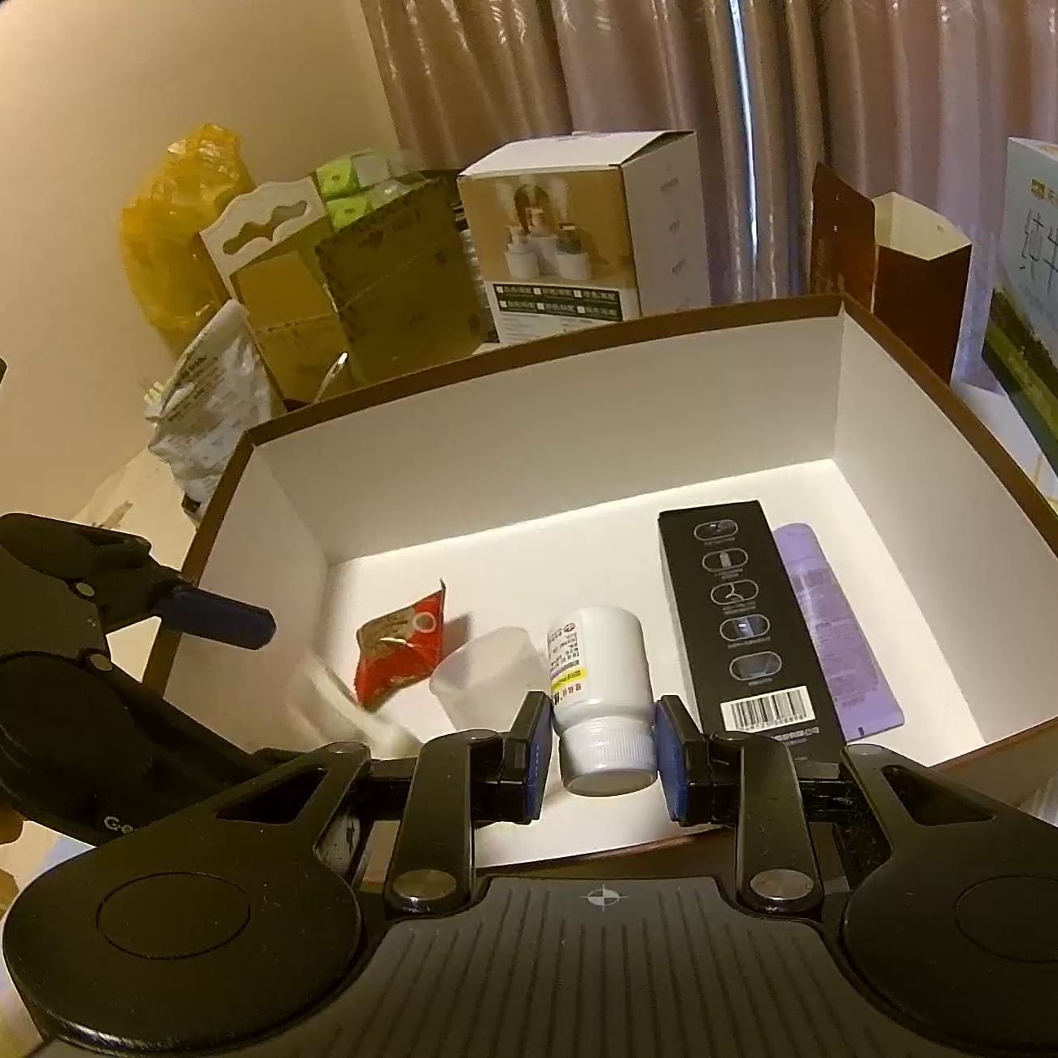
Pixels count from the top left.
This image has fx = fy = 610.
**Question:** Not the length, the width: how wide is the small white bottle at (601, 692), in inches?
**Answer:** 0.9 inches

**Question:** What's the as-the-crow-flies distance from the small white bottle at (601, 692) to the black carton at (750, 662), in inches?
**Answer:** 3.0 inches

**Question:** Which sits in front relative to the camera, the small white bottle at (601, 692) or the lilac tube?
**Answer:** The small white bottle

